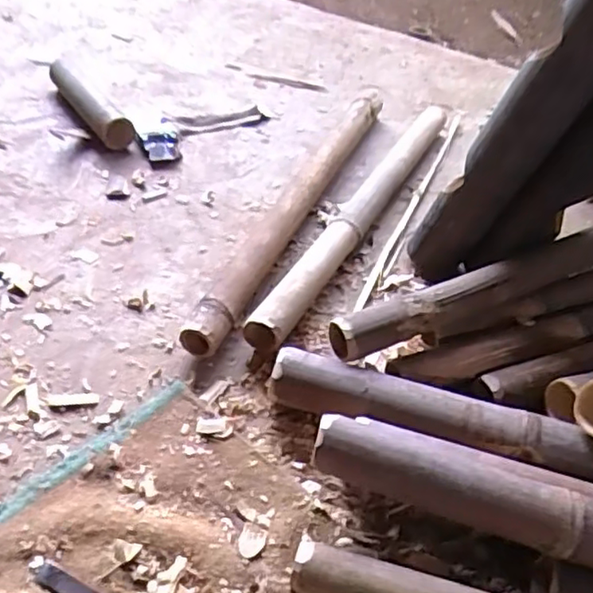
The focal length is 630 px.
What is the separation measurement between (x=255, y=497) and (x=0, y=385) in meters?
0.290

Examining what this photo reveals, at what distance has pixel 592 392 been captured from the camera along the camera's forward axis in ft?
1.984

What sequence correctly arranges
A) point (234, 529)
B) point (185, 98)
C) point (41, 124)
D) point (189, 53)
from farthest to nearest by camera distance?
point (189, 53) → point (185, 98) → point (41, 124) → point (234, 529)

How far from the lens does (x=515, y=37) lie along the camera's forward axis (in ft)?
6.666

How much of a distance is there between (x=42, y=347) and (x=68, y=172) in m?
0.336

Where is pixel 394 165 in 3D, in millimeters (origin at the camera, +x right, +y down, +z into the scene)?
(149, -200, 982)

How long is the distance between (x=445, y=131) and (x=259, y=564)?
33.01 inches

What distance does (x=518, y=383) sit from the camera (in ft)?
2.239

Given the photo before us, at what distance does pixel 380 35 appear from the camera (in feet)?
4.671

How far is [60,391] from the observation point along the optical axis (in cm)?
64.4

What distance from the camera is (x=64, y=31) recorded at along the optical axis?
1.227 metres

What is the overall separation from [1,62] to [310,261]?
0.730m

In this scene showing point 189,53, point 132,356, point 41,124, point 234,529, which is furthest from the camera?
point 189,53

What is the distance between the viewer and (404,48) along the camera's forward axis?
1.367 metres

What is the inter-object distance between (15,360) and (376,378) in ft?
1.257

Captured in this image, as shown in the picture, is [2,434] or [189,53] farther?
[189,53]

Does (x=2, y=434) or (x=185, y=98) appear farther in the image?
(x=185, y=98)

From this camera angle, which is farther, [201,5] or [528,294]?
[201,5]

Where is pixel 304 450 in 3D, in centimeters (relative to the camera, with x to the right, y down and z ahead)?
(0.8, 15.4, 63.5)

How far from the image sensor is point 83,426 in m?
0.620

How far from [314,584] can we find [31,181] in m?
0.675

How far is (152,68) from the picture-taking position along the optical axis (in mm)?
1166

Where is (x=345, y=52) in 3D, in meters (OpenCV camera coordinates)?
(0.102, -0.510, 1.344)
